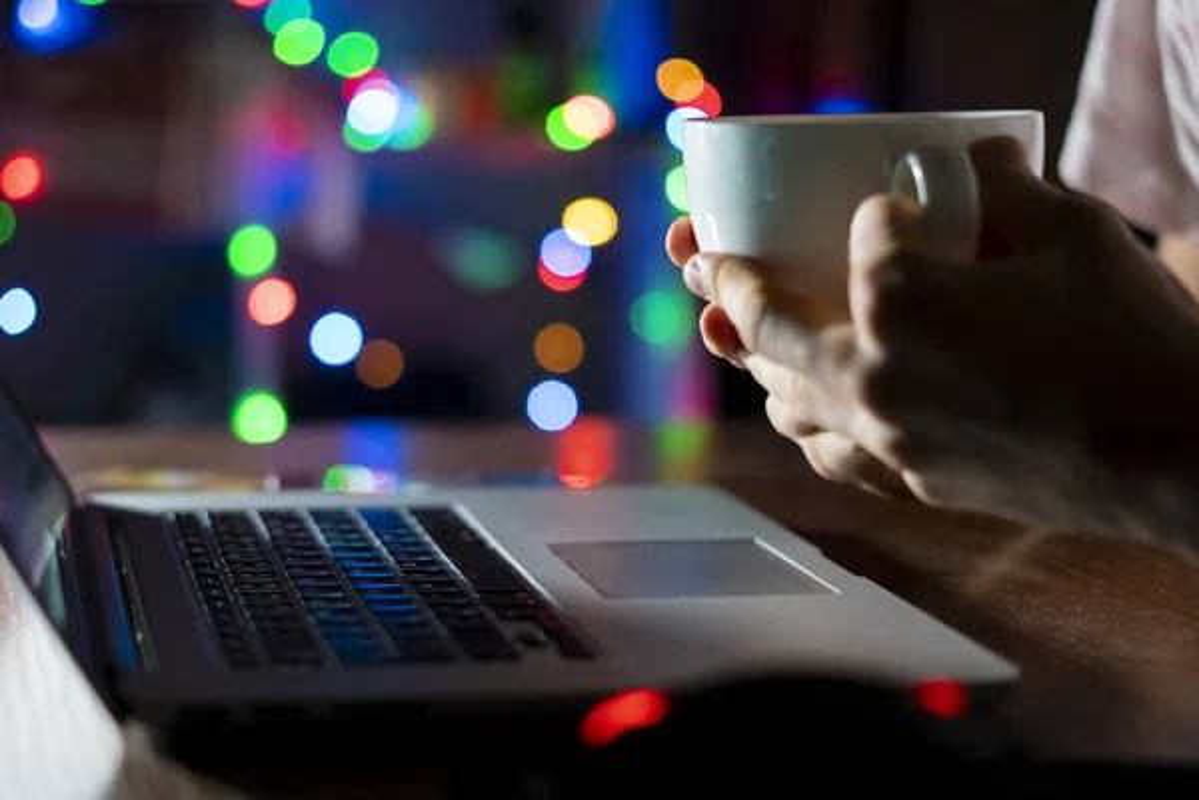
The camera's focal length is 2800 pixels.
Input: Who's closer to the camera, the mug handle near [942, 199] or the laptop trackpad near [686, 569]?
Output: The nearer to the camera, of the mug handle near [942, 199] and the laptop trackpad near [686, 569], is the mug handle.
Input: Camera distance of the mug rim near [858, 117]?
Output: The mug rim near [858, 117] sits 85.6cm from the camera.
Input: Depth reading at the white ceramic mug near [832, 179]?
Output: Relative to the camera, the white ceramic mug near [832, 179] sits at a depth of 85.9cm.
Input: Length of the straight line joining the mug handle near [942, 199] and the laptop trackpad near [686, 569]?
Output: The estimated distance from the laptop trackpad near [686, 569] to the mug handle near [942, 199] is 24.3cm.
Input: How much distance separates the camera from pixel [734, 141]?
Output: In camera coordinates, pixel [734, 141] has a depth of 87.4cm.
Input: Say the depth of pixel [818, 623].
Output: Looking through the camera, pixel [818, 623] is about 90.5cm away.
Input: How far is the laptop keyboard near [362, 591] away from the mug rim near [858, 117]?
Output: distance from the laptop keyboard near [362, 591] to the mug rim near [858, 117] is roughly 22.9cm
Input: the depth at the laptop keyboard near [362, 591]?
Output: Along the camera's viewing axis, the laptop keyboard near [362, 591] is 92.9cm out.
